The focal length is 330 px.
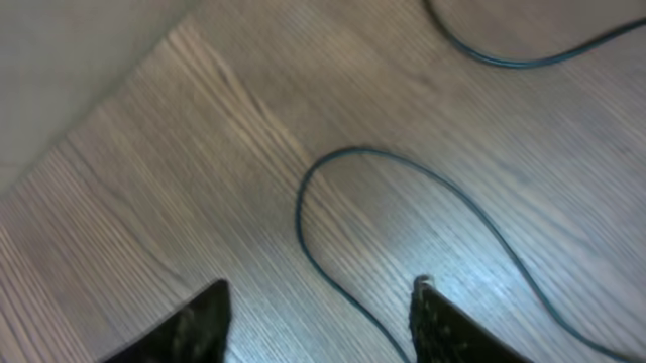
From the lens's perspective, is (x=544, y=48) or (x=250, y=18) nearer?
(x=544, y=48)

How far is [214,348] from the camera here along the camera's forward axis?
0.272 ft

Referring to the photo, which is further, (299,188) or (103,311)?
(103,311)

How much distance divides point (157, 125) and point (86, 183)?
9.5 centimetres

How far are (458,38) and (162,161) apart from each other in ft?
0.959

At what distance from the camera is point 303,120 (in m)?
0.295

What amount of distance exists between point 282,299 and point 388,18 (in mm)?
267

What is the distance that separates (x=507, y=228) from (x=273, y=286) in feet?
0.670

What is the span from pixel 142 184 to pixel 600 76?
411mm

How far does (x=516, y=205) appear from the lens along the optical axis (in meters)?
0.266

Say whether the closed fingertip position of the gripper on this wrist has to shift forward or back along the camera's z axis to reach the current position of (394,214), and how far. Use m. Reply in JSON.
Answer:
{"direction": "forward", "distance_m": 0.184}

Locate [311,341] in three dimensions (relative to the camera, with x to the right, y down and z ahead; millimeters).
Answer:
(-11, 138, 284)

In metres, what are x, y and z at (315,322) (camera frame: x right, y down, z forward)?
(-0.008, 0.122, 0.285)

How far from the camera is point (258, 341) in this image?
0.955 feet

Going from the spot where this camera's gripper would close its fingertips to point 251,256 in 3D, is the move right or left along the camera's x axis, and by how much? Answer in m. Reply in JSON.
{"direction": "left", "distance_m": 0.064}

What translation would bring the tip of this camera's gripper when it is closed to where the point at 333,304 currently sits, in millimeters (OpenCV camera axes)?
(9, 72, 188)

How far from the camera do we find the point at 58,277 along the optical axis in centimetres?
32.4

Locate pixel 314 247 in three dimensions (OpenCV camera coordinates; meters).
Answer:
(-0.009, 0.057, 0.288)

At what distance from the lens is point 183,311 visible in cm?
7.2

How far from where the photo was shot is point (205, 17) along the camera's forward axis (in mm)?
315

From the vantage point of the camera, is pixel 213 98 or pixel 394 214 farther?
pixel 213 98

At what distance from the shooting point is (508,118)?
27.0 cm

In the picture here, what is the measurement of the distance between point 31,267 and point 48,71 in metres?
0.199

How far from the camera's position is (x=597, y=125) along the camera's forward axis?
260 mm

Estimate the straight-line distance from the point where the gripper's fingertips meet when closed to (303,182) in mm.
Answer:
201
